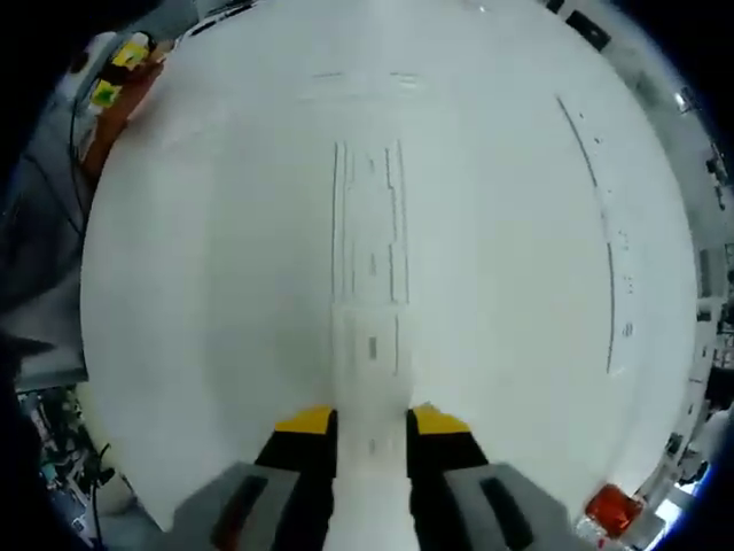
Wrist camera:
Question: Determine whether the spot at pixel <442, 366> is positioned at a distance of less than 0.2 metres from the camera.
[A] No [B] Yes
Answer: [B] Yes

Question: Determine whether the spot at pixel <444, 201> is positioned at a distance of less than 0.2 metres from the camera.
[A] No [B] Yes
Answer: [B] Yes

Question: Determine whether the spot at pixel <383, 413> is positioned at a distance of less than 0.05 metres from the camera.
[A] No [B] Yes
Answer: [A] No

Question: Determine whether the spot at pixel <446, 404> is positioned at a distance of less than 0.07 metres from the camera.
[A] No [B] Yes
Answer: [A] No

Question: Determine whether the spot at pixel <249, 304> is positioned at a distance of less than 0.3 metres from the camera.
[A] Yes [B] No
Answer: [A] Yes

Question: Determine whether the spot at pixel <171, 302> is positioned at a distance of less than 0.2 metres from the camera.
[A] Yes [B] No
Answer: [A] Yes

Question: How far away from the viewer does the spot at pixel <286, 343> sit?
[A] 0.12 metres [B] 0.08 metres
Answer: [A] 0.12 metres

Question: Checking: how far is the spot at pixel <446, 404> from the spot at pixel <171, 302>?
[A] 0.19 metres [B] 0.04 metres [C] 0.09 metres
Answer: [A] 0.19 metres

